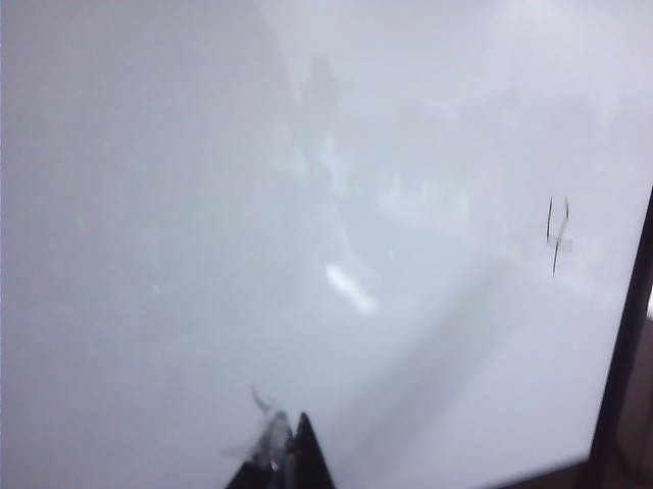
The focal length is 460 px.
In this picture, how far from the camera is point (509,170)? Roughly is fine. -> 59 cm
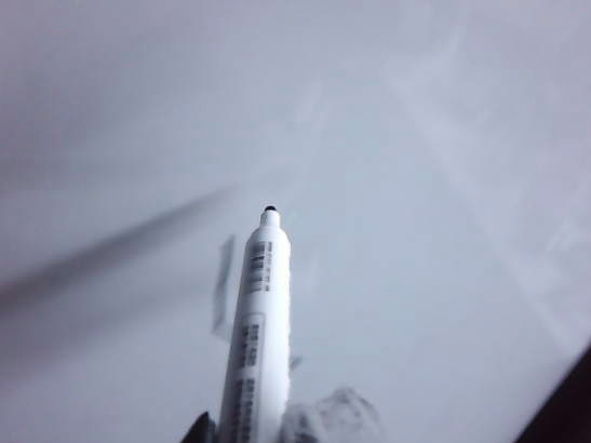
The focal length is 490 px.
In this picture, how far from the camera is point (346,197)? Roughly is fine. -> 22 cm
